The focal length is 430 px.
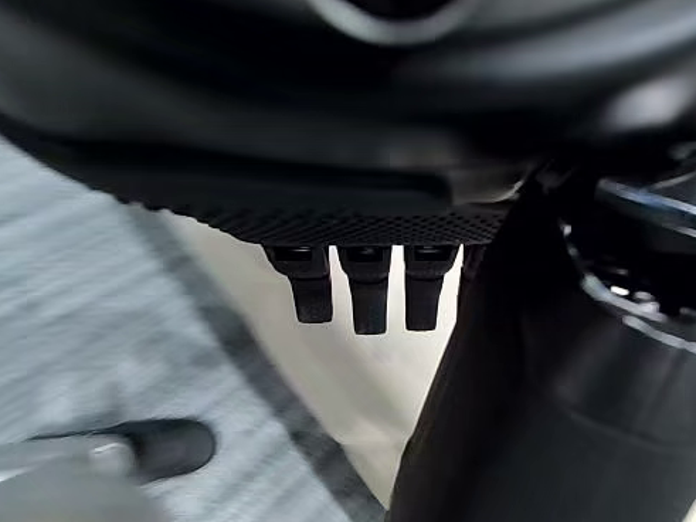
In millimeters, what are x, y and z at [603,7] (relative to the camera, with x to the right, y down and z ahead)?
(25, -25, 41)

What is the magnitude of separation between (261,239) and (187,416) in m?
0.57

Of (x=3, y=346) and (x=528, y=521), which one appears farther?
(x=3, y=346)

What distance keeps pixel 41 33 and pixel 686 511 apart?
10.0cm

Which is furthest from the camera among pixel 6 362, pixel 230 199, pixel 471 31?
pixel 6 362

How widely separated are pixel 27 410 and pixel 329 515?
1.297 feet

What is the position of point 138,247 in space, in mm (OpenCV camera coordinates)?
(-284, -16, 643)

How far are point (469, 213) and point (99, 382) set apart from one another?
24.39 inches

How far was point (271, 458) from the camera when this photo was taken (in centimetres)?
60.2

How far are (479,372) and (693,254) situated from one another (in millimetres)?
33

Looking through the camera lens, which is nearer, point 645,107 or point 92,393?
point 645,107

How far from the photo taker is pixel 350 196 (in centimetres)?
6.8

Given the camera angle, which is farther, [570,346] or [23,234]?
[23,234]

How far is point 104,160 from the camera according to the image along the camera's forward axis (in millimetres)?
63

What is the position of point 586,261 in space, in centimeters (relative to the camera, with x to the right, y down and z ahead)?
(3.3, 0.0, 5.6)

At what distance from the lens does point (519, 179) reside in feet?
0.20

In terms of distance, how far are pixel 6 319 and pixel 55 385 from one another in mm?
98

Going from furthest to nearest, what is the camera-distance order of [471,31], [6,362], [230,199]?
[6,362]
[230,199]
[471,31]

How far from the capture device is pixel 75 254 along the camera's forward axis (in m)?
0.62

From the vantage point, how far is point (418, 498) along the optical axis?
74mm

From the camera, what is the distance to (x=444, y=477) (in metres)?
0.07

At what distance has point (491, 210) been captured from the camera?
0.251 ft

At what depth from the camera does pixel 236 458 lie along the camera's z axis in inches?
23.20
